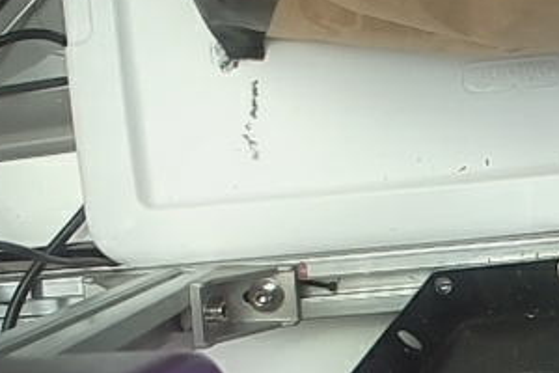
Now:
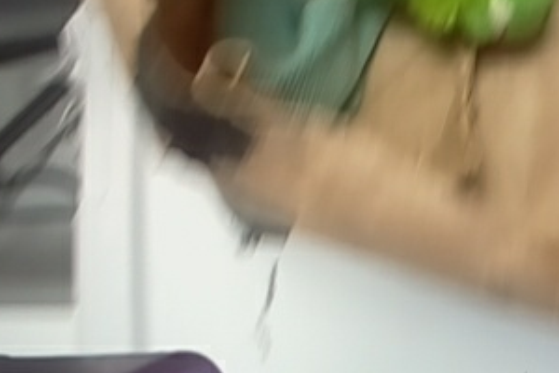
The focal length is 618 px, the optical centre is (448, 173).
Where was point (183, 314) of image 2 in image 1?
[175, 135]
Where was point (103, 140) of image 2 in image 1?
out of view
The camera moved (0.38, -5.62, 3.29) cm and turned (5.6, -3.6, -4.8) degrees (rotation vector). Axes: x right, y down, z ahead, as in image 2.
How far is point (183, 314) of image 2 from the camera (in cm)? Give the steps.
In image 1: (175, 135)
Lens distortion: small
With the camera's turn undone = (175, 135) rotated by (-5.6, 3.6, 4.8) degrees = (222, 175)
Shift in y = 175 - 314 = -139 px
Pixels from centre = 175 - 173 = 2 px
Depth = (focal length * move down - pixels from centre * move ahead) / shift = (618 * (-5.62) - 2 * 3.29) / (-139) = (-3473.16 - 6.58) / (-139) = -3479.74 / (-139) = 25.0 cm
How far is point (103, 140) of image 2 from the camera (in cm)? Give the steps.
In image 1: out of view, so can't triangulate
Depth ≈ 25.7 cm
